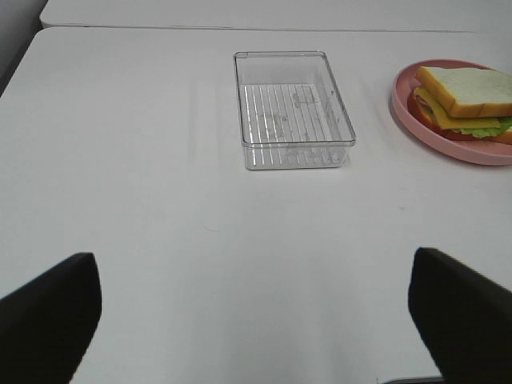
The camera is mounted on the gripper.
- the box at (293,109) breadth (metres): 0.147
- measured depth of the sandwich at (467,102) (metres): 0.494
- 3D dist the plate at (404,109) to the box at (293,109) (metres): 0.149
